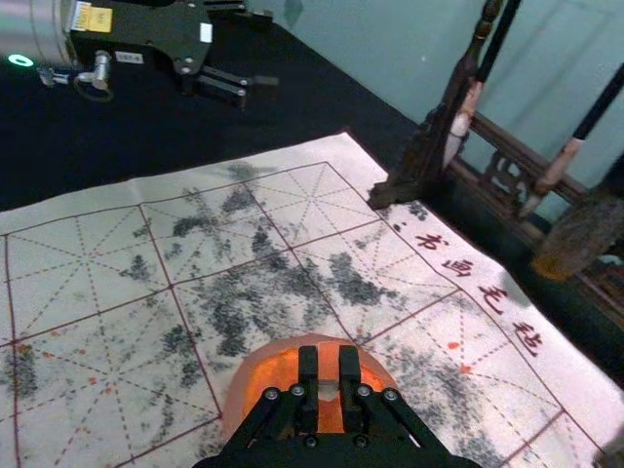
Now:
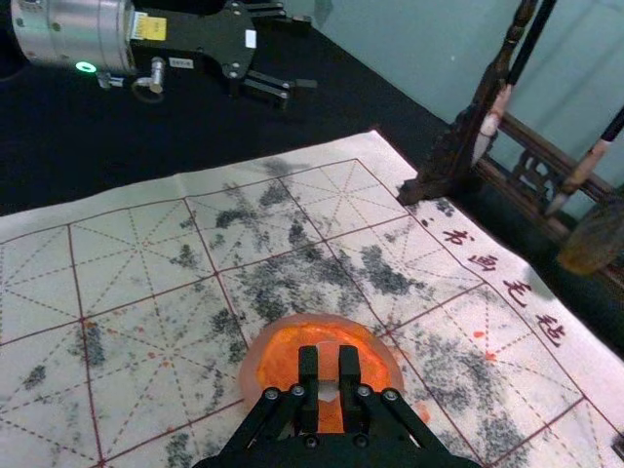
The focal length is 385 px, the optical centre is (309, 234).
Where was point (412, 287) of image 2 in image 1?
[384, 296]
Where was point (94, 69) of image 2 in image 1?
[30, 63]
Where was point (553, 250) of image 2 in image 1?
[527, 254]
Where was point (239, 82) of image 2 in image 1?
[192, 78]
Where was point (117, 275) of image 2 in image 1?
[58, 291]
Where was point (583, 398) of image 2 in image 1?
[562, 411]
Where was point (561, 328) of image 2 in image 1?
[538, 336]
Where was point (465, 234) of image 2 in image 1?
[439, 238]
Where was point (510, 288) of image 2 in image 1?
[486, 294]
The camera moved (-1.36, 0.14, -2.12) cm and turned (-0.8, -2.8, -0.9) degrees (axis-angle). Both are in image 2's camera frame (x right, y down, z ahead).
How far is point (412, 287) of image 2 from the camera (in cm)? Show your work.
Match in image 1: (384, 296)
Lens distortion: small
Corrected for the turn = (384, 296) rotated by (0.8, 2.8, 0.9) degrees = (403, 292)
Parallax in x = 403 − 412 = -9 px, too small to triangulate
Estimated depth ≈ 31.4 cm
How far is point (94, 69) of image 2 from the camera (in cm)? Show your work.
Match in image 1: (30, 63)
Lens distortion: small
Corrected for the turn = (30, 63) rotated by (0.8, 2.8, 0.9) degrees = (59, 58)
Parallax in x = 59 − 94 = -35 px
Pixels from centre = 59 − 309 = -250 px
Depth = (focal length × move right − pixels from centre × move ahead) ÷ parallax = (385 × (-1.36) − (-250) × (-2.12)) ÷ (-35) = (-523.6 − 530) ÷ (-35) = -1053.6 ÷ (-35) = 30.1 cm
